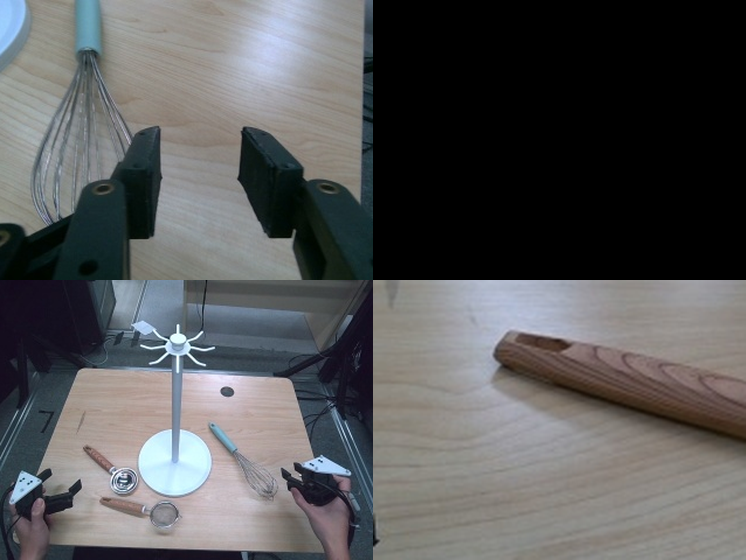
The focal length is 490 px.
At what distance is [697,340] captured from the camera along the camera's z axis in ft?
0.766

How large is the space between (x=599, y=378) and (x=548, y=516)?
5.9 cm

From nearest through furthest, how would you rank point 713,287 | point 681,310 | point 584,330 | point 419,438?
point 419,438 < point 584,330 < point 681,310 < point 713,287

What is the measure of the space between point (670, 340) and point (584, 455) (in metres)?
0.091

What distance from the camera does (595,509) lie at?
15.1 centimetres

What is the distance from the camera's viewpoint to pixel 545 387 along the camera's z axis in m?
0.193

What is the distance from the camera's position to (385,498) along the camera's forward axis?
14.6 centimetres

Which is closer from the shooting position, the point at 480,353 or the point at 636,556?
the point at 636,556

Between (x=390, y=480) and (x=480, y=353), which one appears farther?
(x=480, y=353)

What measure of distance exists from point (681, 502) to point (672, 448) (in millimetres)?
25

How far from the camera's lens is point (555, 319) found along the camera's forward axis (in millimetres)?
232

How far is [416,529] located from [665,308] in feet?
0.566

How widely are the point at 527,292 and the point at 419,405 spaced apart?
0.319ft

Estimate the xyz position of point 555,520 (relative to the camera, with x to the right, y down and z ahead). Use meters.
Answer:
(-0.001, 0.030, 0.147)

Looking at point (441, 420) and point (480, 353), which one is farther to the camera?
point (480, 353)

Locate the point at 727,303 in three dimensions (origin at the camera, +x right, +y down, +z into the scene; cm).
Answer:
(9.0, -6.3, 26.5)

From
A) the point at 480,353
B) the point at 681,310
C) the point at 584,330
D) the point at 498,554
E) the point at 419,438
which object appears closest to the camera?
the point at 498,554

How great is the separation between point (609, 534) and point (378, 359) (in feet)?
0.374

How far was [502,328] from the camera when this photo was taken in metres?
0.220

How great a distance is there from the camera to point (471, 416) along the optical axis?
0.176 metres

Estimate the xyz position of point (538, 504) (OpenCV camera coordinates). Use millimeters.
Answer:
(-6, 26, 150)

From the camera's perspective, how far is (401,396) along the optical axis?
0.179 metres

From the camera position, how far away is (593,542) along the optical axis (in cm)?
14.2
